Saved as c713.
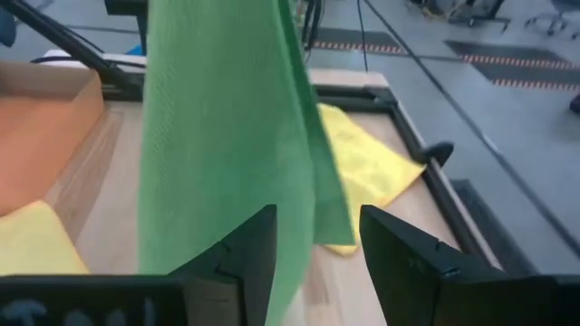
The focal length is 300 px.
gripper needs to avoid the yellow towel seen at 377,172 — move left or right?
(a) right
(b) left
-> b
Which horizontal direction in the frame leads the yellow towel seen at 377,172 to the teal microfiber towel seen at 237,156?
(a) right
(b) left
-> b
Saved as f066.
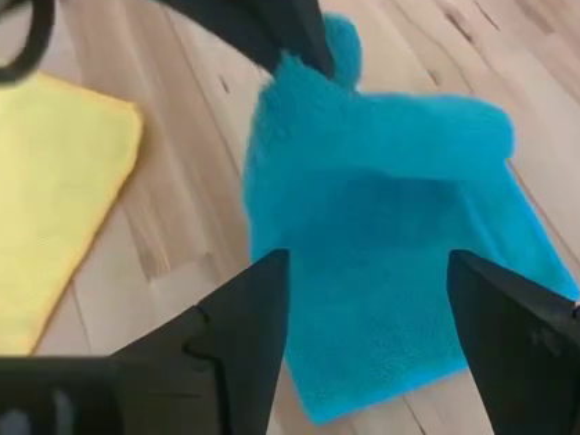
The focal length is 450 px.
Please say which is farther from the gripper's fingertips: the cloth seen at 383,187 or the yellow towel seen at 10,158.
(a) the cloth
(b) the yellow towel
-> b
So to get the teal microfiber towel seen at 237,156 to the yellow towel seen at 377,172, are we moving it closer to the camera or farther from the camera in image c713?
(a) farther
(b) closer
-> a
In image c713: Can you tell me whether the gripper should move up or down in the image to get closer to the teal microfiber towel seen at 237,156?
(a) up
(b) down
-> a
